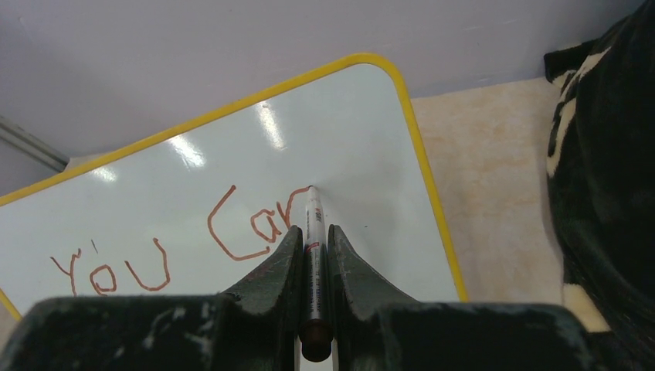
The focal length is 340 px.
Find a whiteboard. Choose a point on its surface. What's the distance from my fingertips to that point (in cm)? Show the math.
Where the fingertips would meet: pixel (319, 234), depth ~ 14.9 cm
Whiteboard: pixel (167, 216), depth ~ 23.3 cm
Ahead = object depth - fingertip depth = 23.3 - 14.9 = 8.4 cm
Right of the fingertips ~ -10.9 cm
Down from the fingertips ~ 0.0 cm
Straight-line distance = sqrt(ahead**2 + right**2 + down**2) = sqrt(8.4**2 + (-10.9)**2 + 0.0**2) = 13.8 cm
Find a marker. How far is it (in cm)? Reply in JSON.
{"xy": [314, 330], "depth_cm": 9.0}
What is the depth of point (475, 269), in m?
0.345
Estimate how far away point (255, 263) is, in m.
0.239
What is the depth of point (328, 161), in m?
0.210
